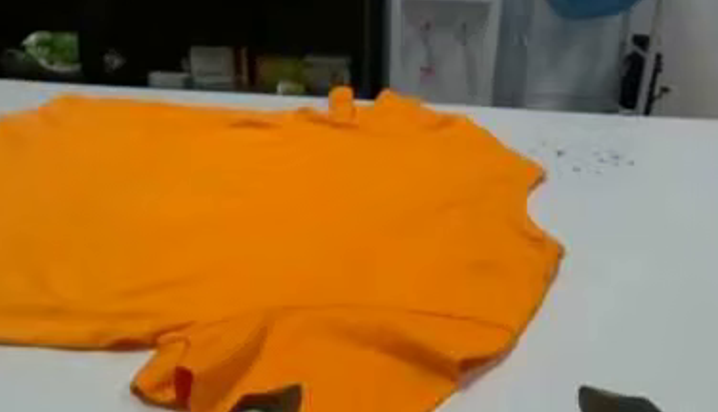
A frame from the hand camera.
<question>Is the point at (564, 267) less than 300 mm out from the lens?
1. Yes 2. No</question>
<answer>2.</answer>
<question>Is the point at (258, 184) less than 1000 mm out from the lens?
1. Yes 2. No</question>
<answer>1.</answer>
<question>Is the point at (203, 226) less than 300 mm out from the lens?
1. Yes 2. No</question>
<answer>2.</answer>
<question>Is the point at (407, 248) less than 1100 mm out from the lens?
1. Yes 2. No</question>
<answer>1.</answer>
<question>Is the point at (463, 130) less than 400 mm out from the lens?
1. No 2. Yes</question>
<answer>1.</answer>
